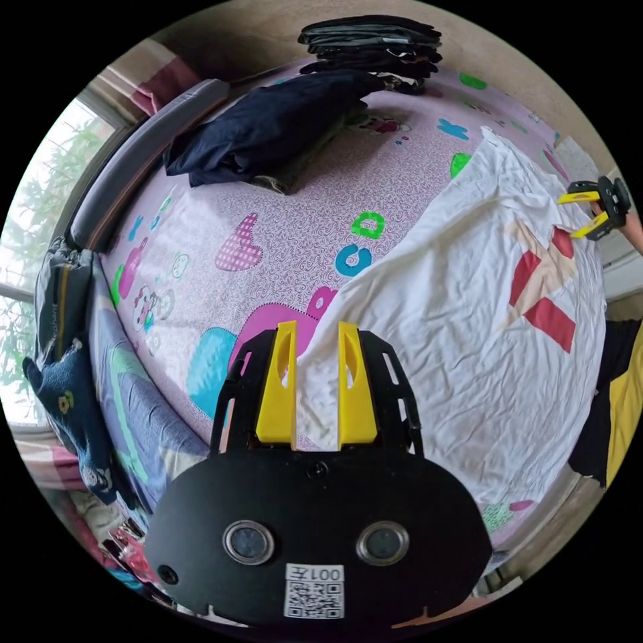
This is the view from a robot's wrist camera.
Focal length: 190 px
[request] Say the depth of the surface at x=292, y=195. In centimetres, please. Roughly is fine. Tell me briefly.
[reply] 23cm.
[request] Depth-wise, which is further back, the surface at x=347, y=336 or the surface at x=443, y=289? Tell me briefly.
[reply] The surface at x=443, y=289, I'd say.
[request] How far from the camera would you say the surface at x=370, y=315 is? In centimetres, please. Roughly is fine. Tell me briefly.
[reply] I'd say 19cm.
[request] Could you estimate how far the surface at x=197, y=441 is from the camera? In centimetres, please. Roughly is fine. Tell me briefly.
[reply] Its depth is about 20cm.
